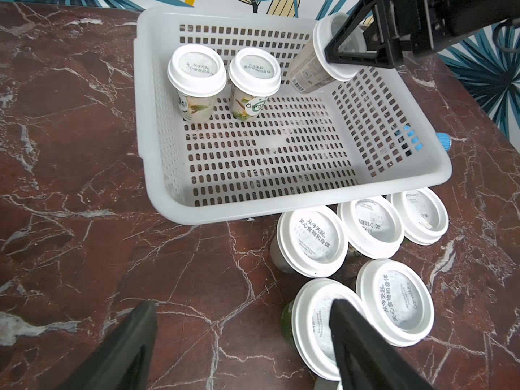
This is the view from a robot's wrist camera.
If the yogurt jar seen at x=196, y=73 were slid right in the camera's view with the gripper held still, would the two get closer?
Answer: Yes
If the yogurt jar is the target, is a rightward correction in the camera view the wrong move?
Answer: Yes
